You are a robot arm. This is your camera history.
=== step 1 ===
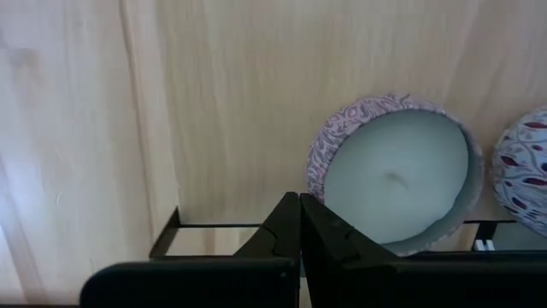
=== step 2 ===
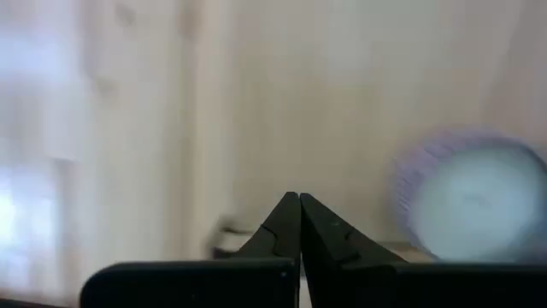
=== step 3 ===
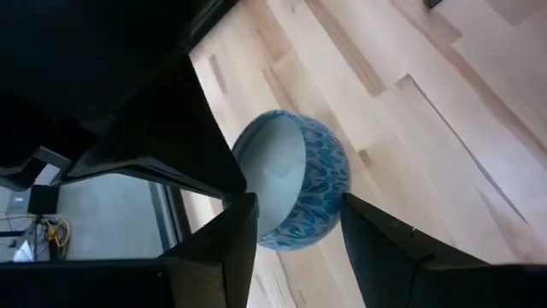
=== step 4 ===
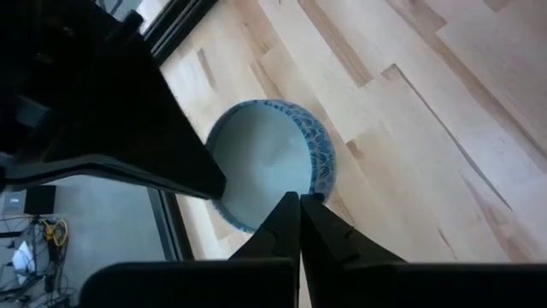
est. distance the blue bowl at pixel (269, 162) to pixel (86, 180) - 106.7 in
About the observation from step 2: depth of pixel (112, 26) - 11.9 in
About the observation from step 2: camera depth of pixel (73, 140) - 12.8 in
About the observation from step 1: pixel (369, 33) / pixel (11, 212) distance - 16.7 in
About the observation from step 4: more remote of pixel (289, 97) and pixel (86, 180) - Pixel (86, 180)
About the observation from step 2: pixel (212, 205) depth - 12.9 in
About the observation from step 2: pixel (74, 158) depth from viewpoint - 12.9 in
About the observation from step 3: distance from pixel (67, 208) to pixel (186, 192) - 105.5 in
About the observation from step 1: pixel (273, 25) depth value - 10.2 in
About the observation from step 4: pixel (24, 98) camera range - 2.7 in
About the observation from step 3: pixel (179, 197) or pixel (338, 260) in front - Pixel (338, 260)
